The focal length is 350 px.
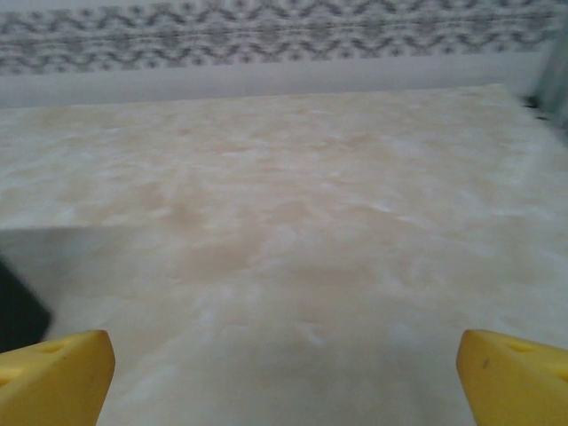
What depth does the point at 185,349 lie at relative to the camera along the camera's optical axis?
196 mm

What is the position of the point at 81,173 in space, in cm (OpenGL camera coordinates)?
(-19.5, 4.2, -33.2)

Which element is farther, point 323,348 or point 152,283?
point 152,283

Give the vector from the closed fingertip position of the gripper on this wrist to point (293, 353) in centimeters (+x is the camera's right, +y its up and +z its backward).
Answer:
(0.4, -4.0, -9.7)

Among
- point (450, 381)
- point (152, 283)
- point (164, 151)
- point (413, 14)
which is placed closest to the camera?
point (450, 381)

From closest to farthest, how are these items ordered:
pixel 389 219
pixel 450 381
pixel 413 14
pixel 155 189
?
pixel 450 381
pixel 389 219
pixel 155 189
pixel 413 14

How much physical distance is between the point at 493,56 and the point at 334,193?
11.58 inches

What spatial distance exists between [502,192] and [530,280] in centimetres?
9.0

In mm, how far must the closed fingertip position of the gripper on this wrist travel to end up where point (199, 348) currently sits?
120

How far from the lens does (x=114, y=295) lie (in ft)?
0.742

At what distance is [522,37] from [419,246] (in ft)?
1.069

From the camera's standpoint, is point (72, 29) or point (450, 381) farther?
point (72, 29)

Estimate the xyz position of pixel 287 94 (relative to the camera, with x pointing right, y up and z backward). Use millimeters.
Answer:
(4, 156, -444)

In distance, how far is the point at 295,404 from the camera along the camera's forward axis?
0.171 metres

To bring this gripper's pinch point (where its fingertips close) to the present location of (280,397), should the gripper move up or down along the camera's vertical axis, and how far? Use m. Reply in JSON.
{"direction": "down", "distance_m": 0.055}

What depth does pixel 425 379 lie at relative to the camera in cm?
17.6

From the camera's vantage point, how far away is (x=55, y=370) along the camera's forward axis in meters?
0.071

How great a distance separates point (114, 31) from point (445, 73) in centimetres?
40.0

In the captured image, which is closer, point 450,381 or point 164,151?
point 450,381

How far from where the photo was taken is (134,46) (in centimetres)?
41.8

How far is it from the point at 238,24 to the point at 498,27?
294 mm

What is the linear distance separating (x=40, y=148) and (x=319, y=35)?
33.5 centimetres

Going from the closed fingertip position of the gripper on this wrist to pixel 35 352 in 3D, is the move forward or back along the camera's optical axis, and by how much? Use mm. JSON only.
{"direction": "back", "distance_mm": 17}

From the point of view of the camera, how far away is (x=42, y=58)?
43.0cm

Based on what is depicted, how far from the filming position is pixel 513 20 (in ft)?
1.261

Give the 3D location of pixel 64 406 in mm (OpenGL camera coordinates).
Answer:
(-47, -41, -74)

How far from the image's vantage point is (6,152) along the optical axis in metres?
0.371
